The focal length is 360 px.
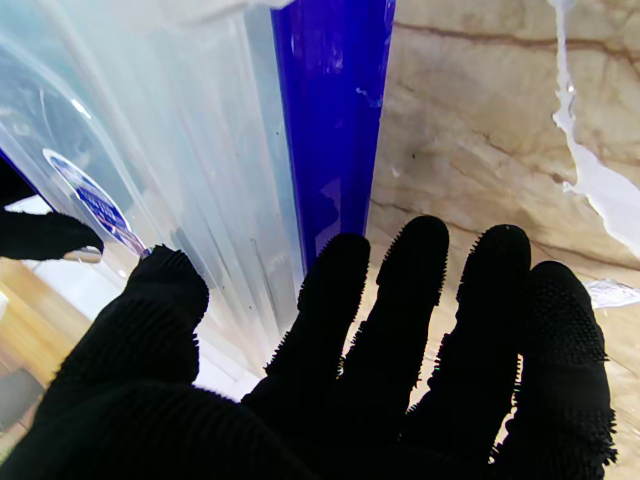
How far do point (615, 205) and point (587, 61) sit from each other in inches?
1.58

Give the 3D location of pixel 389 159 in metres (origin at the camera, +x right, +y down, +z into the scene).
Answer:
(0.026, -0.030, 0.136)

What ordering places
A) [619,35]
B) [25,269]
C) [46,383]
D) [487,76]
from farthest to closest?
1. [25,269]
2. [46,383]
3. [487,76]
4. [619,35]

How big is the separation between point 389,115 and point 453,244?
0.189ft

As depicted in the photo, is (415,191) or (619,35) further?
(415,191)

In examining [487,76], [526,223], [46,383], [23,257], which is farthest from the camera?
[46,383]

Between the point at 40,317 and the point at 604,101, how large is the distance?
56.6 centimetres

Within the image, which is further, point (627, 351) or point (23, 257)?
point (23, 257)

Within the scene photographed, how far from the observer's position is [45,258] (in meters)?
0.166

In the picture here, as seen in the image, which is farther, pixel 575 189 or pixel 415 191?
pixel 415 191

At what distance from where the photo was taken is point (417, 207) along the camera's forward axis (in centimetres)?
14.3

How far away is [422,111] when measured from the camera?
11.4 centimetres

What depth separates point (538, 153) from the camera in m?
0.100

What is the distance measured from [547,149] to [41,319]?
55.0cm

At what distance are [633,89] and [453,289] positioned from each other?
0.104 metres

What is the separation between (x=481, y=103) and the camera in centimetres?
10.1

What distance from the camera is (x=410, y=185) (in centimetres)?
13.8

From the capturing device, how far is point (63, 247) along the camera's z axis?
169 millimetres

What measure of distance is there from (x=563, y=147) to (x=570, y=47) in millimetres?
25

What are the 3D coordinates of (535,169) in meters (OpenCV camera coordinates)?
(0.062, -0.020, 0.103)

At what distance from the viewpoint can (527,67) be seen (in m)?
0.088

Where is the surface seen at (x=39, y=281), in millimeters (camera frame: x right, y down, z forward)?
(-359, 53, 478)

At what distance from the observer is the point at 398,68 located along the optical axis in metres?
0.110
